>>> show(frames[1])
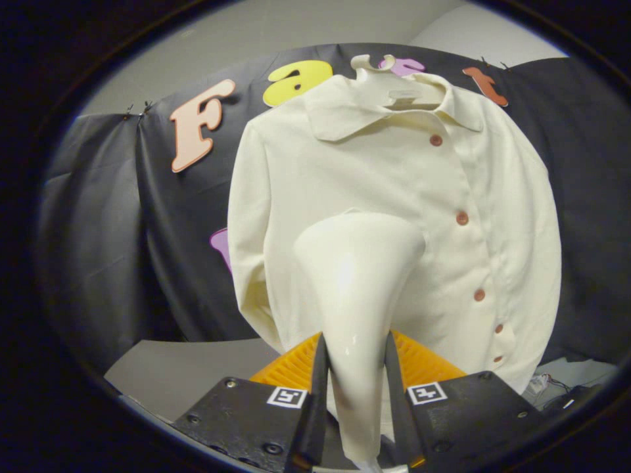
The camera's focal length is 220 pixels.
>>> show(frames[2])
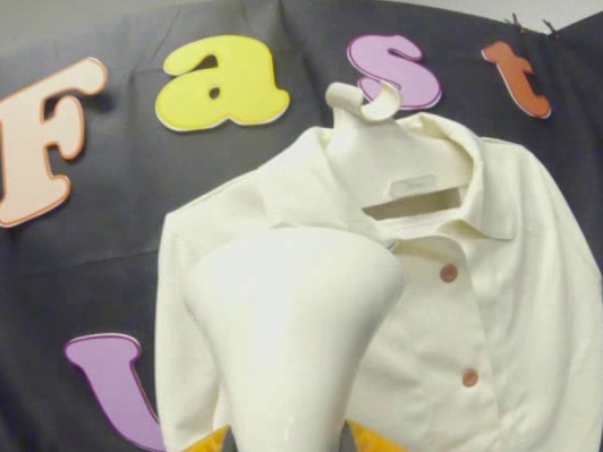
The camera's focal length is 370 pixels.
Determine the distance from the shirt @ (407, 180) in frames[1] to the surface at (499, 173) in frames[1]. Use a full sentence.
From the shirt @ (407, 180) in frames[1] to the surface at (499, 173) in frames[1] it is 131 millimeters.
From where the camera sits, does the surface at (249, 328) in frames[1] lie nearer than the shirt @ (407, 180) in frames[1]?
No
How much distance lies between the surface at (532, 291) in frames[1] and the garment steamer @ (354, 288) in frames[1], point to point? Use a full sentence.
The straight-line distance between the surface at (532, 291) in frames[1] and the garment steamer @ (354, 288) in frames[1] is 266 millimeters.
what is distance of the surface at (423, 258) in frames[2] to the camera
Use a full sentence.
Looking through the camera, the surface at (423, 258) in frames[2] is about 254 millimeters away.
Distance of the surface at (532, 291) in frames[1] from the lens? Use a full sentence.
The surface at (532, 291) in frames[1] has a depth from the camera of 164 millimeters.
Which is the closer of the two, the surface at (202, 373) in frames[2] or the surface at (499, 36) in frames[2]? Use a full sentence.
Between the surface at (202, 373) in frames[2] and the surface at (499, 36) in frames[2], the one closer to the camera is the surface at (202, 373) in frames[2].
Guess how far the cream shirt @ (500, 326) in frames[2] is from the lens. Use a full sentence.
Measured from the camera, the cream shirt @ (500, 326) in frames[2] is 255 millimeters away.
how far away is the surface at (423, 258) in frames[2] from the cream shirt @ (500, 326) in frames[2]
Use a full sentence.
The Euclidean distance from the cream shirt @ (500, 326) in frames[2] to the surface at (423, 258) in frames[2] measures 95 millimeters.
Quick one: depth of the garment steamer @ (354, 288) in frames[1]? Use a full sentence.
The camera sees the garment steamer @ (354, 288) in frames[1] at a depth of 124 millimeters.
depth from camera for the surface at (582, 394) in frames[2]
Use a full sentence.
The estimated depth of the surface at (582, 394) in frames[2] from the camera is 254 millimeters.
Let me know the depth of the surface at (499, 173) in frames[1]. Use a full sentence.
From the look of it, the surface at (499, 173) in frames[1] is 173 millimeters from the camera.
